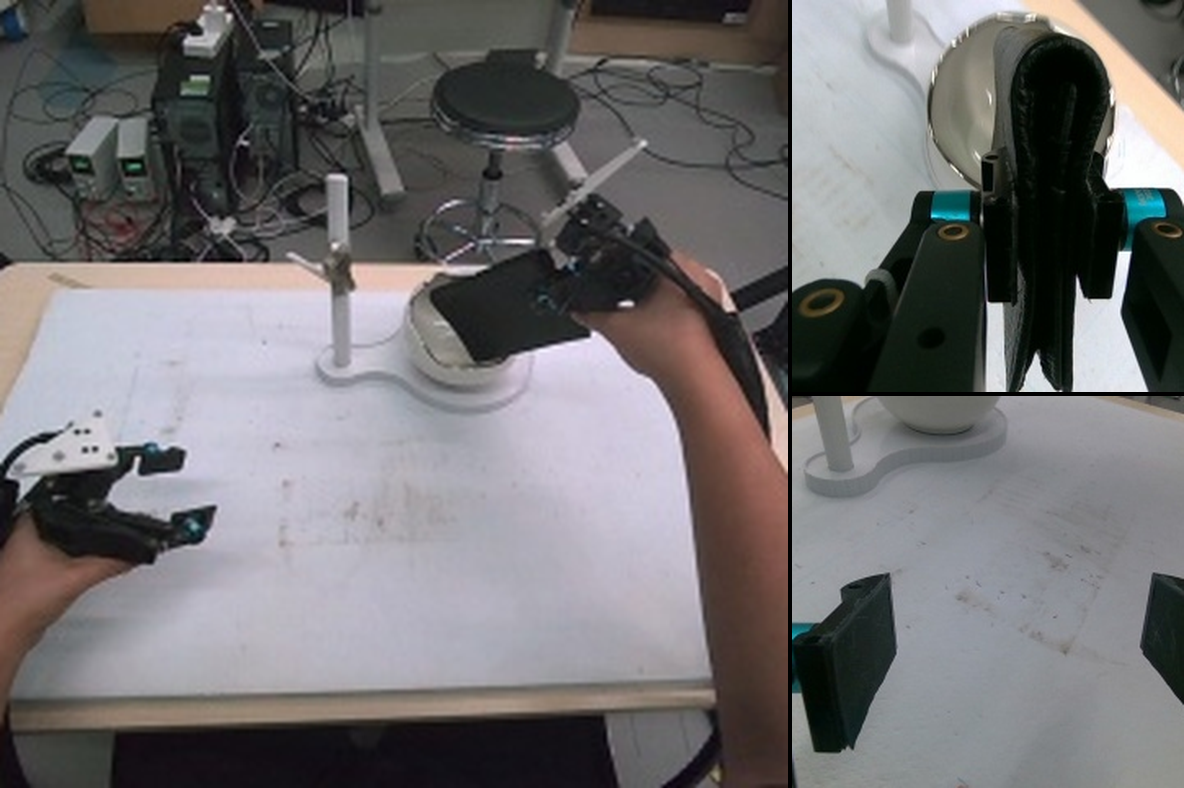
(1) Quick one: depth of the bowl at x=960, y=105? Report lengths in inches.
Solution: 10.1
(2) How far away does the surface at x=797, y=229 sit from the point where this was shot? Report lengths in inches.
Solution: 10.9
(3) Between the surface at x=1031, y=201 and the surface at x=1165, y=45, what's closest to the camera?
Solution: surface at x=1031, y=201
